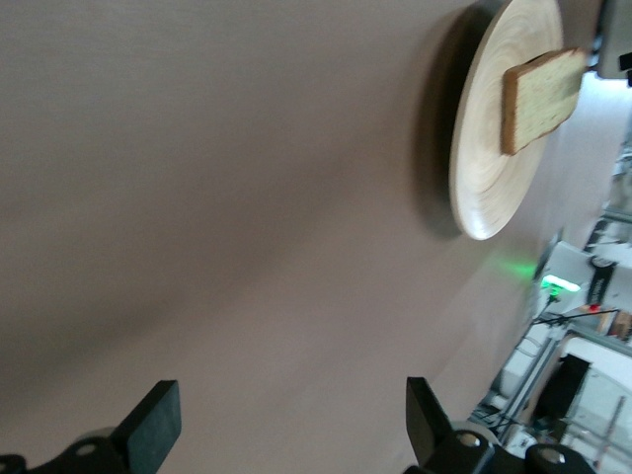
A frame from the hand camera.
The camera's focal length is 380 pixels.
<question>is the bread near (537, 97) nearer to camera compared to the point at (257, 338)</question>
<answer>no</answer>
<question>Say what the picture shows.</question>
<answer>The picture shows a tilted view from a gripper camera of a tabletop with a slice of bread on a wooden plate and cluttered equipment in the background.</answer>
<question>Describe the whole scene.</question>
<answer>A slice of bread rests on a round, light wooden plate on a smooth brownish-grey surface, with the view tilted sideways. Two dark gripper fingers reach in from the bottom edge. On the right, the background holds blurry equipment, cables and a glowing green light.</answer>
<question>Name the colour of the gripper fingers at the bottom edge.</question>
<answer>The gripper fingers are black.</answer>
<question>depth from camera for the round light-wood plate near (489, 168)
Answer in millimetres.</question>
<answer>525 millimeters</answer>
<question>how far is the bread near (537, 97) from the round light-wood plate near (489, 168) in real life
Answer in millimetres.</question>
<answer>104 millimeters</answer>
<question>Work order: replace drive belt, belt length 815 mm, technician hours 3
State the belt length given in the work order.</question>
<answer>The belt length is 815 mm.</answer>
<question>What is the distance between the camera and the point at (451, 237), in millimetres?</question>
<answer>534 millimeters</answer>
